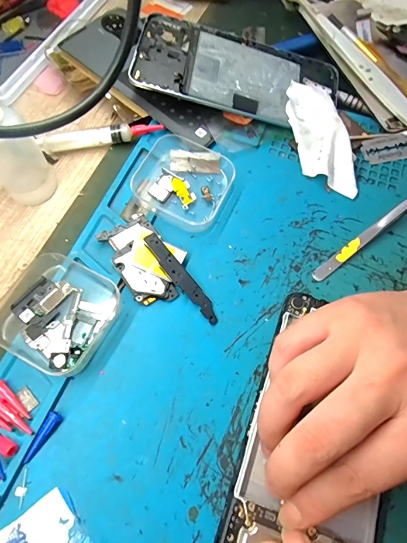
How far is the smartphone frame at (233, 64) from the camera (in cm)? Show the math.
Edges: (136, 46), (334, 101)
Real size ≈ 16.7 cm
Apparent size = √((334 − 136)² + (101 − 46)²) = 205 px
Focal length ≈ 350 px
Depth = focal length × real size ÷ apparent size = 350 × 16.7 ÷ 205 = 28.5 cm
